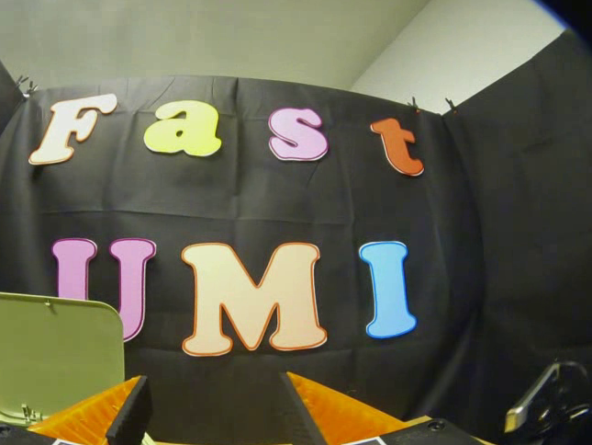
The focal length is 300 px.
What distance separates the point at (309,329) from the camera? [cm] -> Its depth is about 68 centimeters.
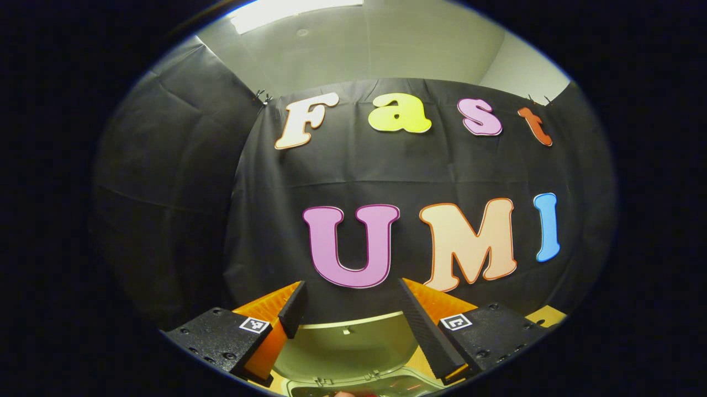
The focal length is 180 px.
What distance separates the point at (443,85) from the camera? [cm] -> Its depth is about 59 centimeters.
